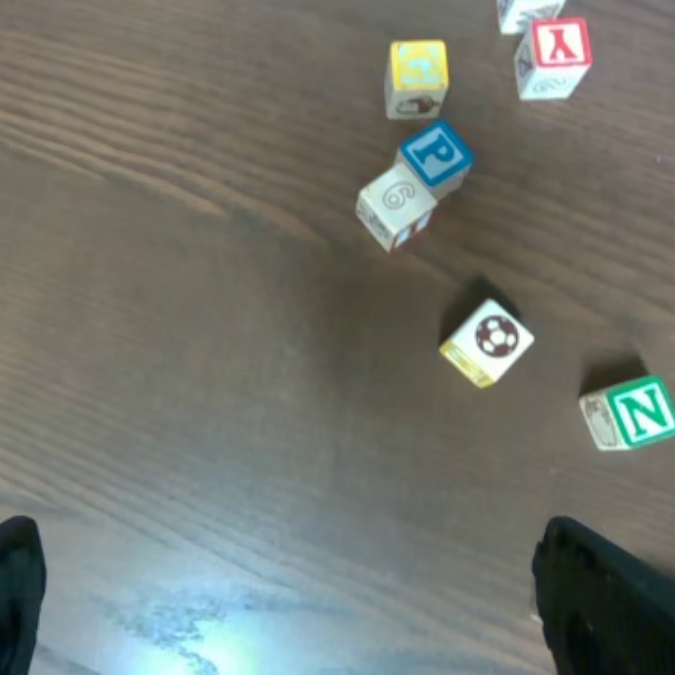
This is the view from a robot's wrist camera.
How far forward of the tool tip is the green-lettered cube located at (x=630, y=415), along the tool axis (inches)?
6.9 in
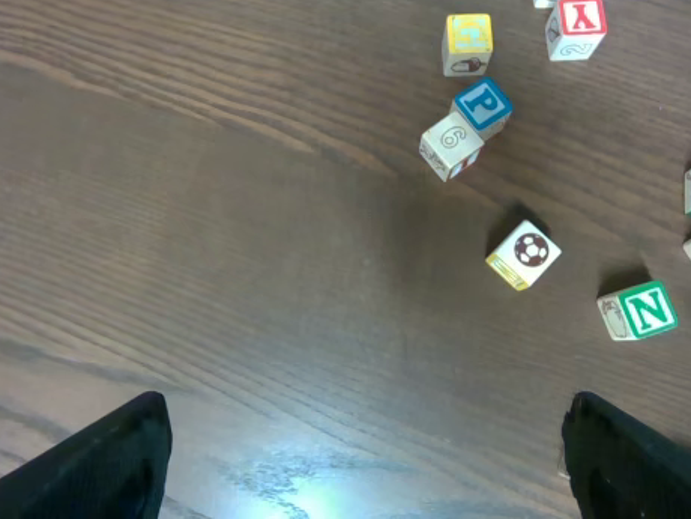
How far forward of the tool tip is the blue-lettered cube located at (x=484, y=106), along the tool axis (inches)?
10.4 in
